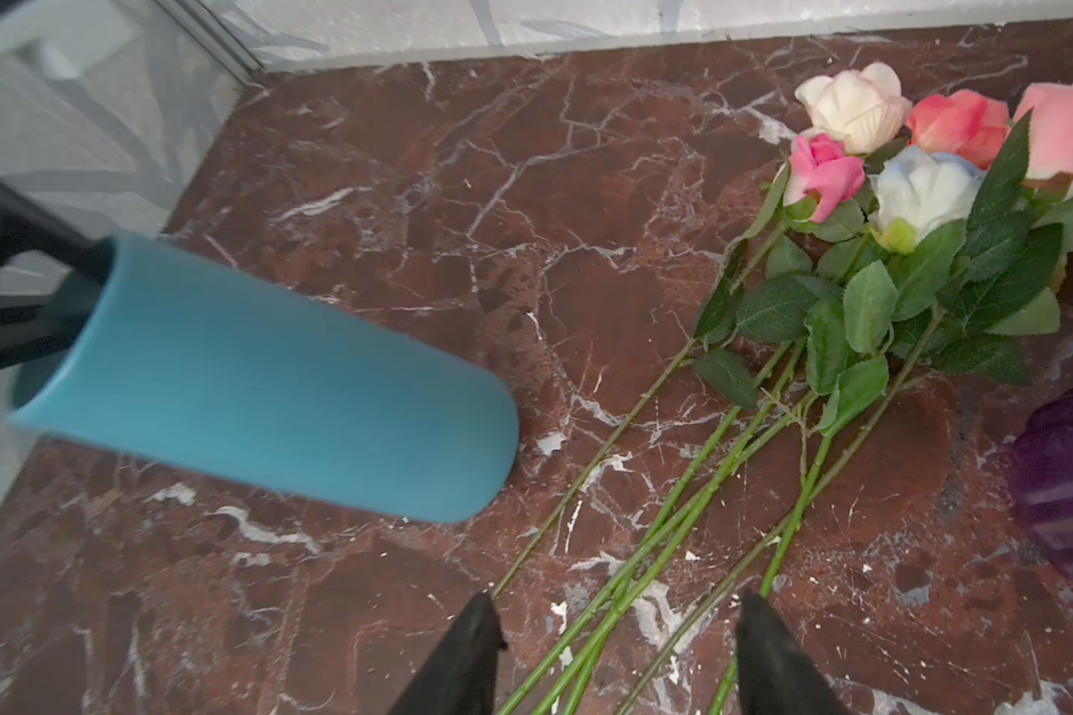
The blue vase @ (217,375) lands on which side, left or right, if the image is flipped top-to-bottom?
=> left
If a photographer sorted just the stem @ (807,495) and the blue vase @ (217,375) into near and far layers, would the blue vase @ (217,375) go in the foreground or the background?
=> the foreground
Which way must the camera pan, right or left, for the stem @ (807,495) to leave the frame without ever passing the middle?
=> left
From the viewpoint of someone standing in front of the camera but facing away from the lens, on which side, right or left, does the stem @ (807,495) sit relative to the blue vase @ (217,375)?
=> right
If a robot cleared objects in order of distance from the camera, farthest first, would the blue vase @ (217,375) be cleared before the stem @ (807,495)?
=> no
